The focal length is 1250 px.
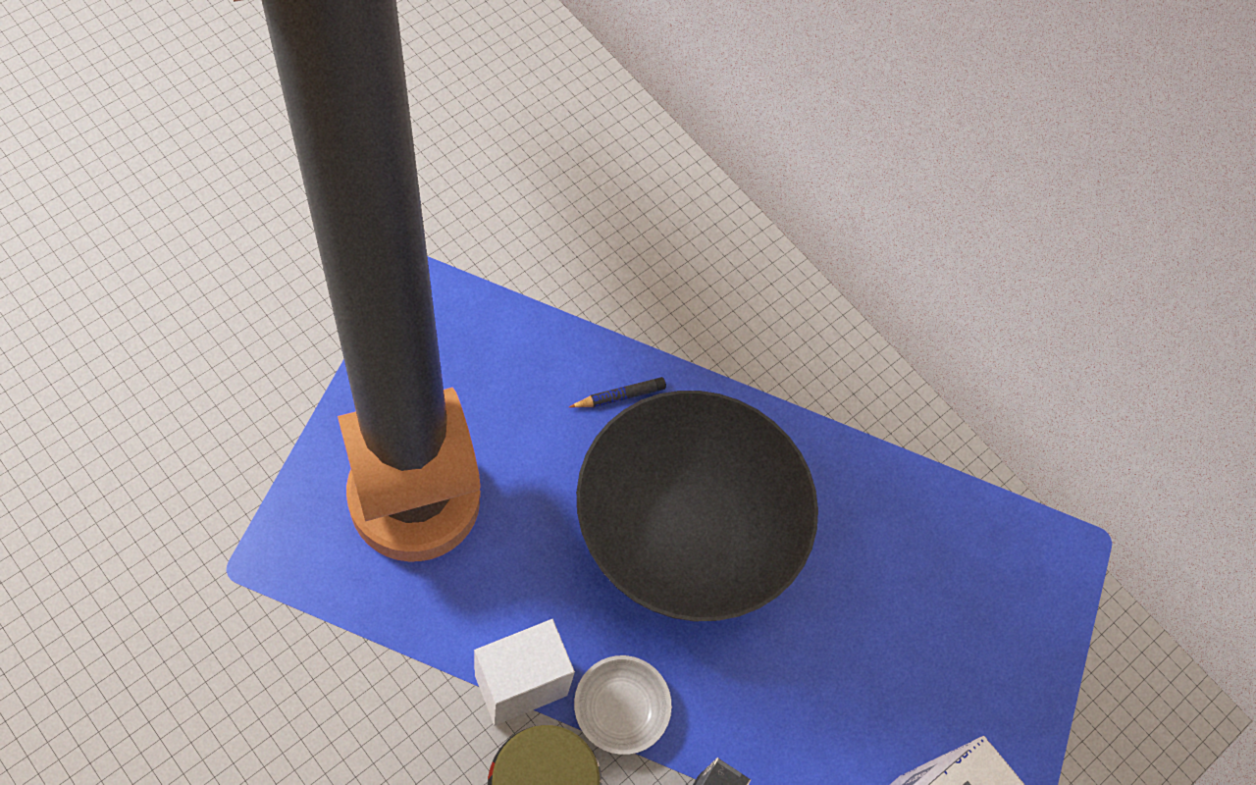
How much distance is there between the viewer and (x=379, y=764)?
3.161 ft

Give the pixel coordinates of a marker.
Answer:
(622,393)

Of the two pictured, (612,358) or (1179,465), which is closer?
(612,358)

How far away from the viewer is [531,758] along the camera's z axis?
840 millimetres

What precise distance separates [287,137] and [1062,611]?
2.729 ft

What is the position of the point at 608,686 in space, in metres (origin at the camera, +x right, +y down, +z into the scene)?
(-0.015, 0.236, 1.003)

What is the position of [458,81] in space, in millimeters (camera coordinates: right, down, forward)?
(-169, -310, 1246)

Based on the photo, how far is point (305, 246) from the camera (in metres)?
1.148

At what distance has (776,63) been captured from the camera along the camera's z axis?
218.9 centimetres

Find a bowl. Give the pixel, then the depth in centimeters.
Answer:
[697, 505], 107.7 centimeters

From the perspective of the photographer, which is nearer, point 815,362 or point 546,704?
point 546,704

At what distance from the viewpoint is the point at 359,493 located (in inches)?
36.02

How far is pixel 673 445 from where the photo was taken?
107.8cm

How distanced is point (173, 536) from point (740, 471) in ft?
1.557

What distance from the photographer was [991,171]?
2139 mm

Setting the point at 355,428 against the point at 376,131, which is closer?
the point at 376,131

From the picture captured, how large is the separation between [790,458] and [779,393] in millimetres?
110

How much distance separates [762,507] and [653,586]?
4.65 inches

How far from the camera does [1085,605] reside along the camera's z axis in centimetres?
108.1
